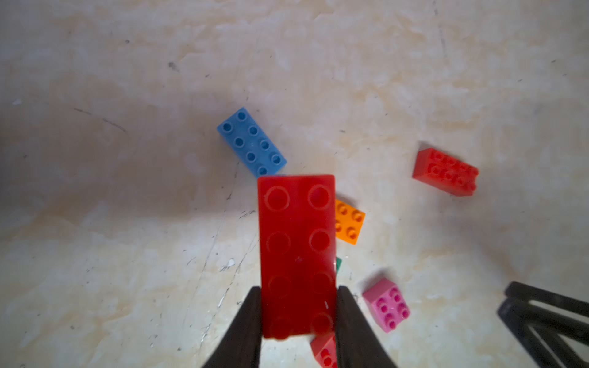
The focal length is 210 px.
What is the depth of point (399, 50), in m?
0.25
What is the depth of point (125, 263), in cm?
17.8
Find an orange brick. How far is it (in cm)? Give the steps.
Location: (348, 216)
Edges: (340, 238), (351, 206)
Size in pixels = sqrt((351 - 340)**2 + (238 - 206)**2) = 34 px
True size ~ 3.1 cm
Distance = focal length * true size / size in pixels = 210 * 3.1 / 34 = 19.1 cm
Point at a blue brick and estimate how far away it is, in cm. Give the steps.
Location: (252, 146)
Edges: (238, 156), (265, 134)
Size in pixels = sqrt((265 - 238)**2 + (156 - 134)**2) = 35 px
True size ~ 3.1 cm
Distance = focal length * true size / size in pixels = 210 * 3.1 / 35 = 18.6 cm
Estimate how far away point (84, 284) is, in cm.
17.1
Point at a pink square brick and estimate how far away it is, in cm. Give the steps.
Location: (387, 305)
Edges: (371, 314), (401, 295)
Size in pixels = sqrt((401 - 371)**2 + (314 - 295)**2) = 36 px
True size ~ 3.3 cm
Distance = focal length * true size / size in pixels = 210 * 3.3 / 36 = 19.2 cm
